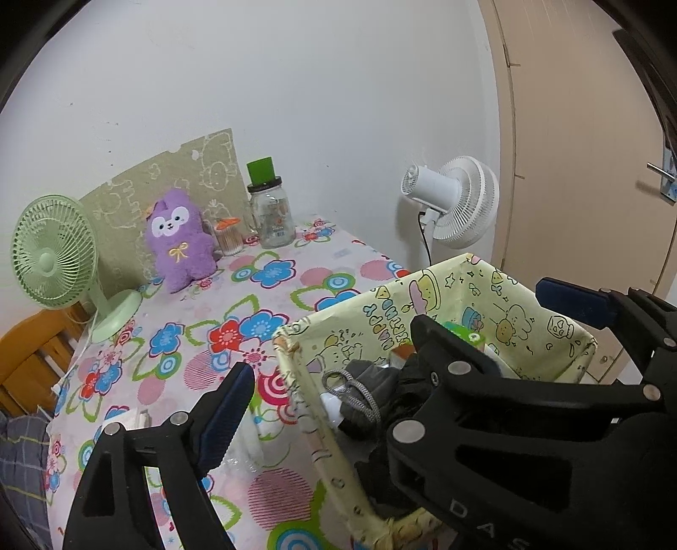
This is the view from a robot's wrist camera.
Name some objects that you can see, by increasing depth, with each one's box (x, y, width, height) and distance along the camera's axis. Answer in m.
black drawstring bag: [355, 353, 78, 166]; 0.159 m
purple plush toy: [146, 188, 71, 105]; 0.445 m
glass jar: [247, 176, 49, 73]; 0.506 m
cotton swab container: [214, 218, 30, 38]; 0.533 m
white fan: [401, 156, 98, 93]; 0.636 m

